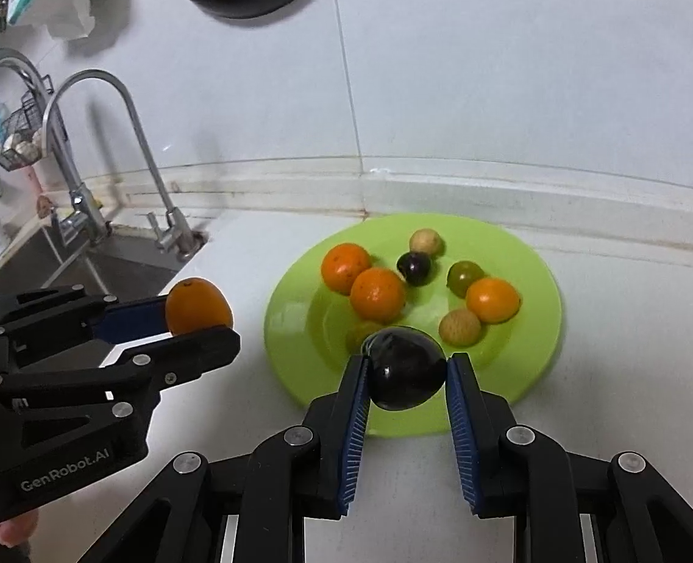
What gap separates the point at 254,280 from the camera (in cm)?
35.0

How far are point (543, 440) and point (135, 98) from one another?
59.2 cm

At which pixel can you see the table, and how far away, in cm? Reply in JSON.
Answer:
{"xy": [677, 393], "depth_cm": 16.7}

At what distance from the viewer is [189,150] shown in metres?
0.46

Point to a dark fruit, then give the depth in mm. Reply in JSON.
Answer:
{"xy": [408, 367], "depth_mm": 106}

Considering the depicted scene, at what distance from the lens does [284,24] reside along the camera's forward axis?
0.30m

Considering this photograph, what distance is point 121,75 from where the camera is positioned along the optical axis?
41.8 centimetres

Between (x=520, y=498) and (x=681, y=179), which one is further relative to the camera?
(x=681, y=179)

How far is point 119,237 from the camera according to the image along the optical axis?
539mm

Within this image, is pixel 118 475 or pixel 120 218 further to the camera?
pixel 120 218

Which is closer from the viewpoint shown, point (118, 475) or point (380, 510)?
point (380, 510)

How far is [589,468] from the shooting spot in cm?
6.0

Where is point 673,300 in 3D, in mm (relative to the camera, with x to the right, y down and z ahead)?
(263, 19, 220)

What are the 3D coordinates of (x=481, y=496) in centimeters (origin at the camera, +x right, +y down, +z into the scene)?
(2.4, 4.2, 6.1)

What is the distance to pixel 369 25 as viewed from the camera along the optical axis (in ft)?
0.89

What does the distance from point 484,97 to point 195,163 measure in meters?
0.38

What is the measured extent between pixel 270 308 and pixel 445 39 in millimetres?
261

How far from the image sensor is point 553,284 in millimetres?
240

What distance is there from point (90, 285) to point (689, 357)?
682 mm
